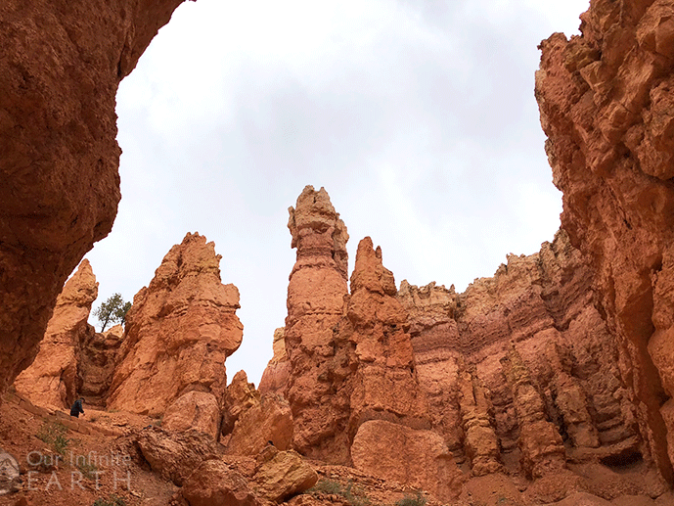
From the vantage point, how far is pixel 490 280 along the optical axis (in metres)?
40.9

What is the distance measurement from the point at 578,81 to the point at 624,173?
3.58 m

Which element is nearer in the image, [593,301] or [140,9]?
[140,9]

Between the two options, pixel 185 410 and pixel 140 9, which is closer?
pixel 140 9

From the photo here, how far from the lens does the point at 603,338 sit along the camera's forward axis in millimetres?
28588

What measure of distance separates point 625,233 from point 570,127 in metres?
3.80

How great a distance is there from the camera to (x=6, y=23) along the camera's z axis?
163 inches

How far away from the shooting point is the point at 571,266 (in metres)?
33.4

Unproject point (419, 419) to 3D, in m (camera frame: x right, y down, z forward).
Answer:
(2.88, 5.84, 18.08)

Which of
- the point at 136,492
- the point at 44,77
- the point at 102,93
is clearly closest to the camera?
the point at 44,77

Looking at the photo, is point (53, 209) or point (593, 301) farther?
point (593, 301)

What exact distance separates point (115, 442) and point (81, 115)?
7440 millimetres

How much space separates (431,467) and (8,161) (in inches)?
610

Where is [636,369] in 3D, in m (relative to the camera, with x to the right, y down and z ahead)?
(7.28, 2.84, 12.63)

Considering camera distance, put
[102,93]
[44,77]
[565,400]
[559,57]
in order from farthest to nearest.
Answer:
1. [565,400]
2. [559,57]
3. [102,93]
4. [44,77]

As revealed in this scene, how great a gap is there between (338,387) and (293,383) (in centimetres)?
306

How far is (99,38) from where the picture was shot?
5.23m

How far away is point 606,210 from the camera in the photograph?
13.0 meters

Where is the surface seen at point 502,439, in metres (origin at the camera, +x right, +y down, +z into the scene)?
(9.18, 10.39, 28.70)

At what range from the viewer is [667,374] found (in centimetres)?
1088

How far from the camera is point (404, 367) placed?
774 inches

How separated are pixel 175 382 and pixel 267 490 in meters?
8.25

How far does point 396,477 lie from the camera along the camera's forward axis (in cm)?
1591
